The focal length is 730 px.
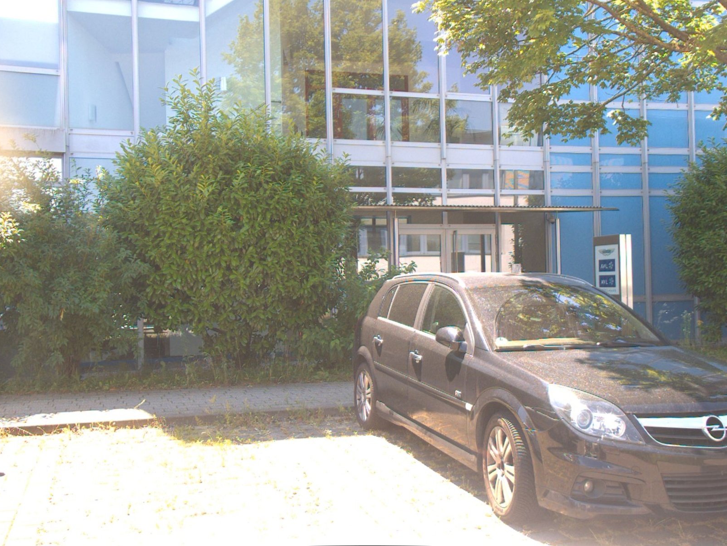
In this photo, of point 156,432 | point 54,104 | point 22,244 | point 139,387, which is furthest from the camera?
point 54,104

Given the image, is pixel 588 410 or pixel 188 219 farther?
pixel 188 219

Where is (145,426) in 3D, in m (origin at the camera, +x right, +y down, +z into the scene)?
(-2.14, 1.44, 7.22)

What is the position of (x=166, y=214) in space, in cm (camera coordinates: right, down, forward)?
(-247, -70, 923)

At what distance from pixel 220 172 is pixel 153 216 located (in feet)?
3.28

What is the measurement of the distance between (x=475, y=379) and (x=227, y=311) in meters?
5.47

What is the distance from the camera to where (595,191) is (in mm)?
16049

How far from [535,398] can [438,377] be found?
1320mm

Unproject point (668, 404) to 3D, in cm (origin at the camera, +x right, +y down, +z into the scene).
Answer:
(165, 68, 397)

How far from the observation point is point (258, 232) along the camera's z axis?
9.52 metres

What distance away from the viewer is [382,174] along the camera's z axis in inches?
619

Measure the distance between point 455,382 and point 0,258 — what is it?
18.2ft

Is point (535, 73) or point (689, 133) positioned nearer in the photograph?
point (535, 73)

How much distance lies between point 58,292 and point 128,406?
1.80 metres

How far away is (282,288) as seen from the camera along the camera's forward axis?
9.76 metres

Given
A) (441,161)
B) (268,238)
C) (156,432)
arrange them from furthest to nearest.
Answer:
(441,161)
(268,238)
(156,432)

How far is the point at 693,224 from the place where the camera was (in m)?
13.9

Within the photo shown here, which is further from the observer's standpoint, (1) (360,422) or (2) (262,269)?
(2) (262,269)

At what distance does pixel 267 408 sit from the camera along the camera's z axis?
7786 millimetres

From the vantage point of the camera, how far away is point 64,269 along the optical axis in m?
9.05

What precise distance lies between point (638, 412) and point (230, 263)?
6.49 meters

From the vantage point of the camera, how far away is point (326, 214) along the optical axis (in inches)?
411

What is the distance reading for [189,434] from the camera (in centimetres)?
701
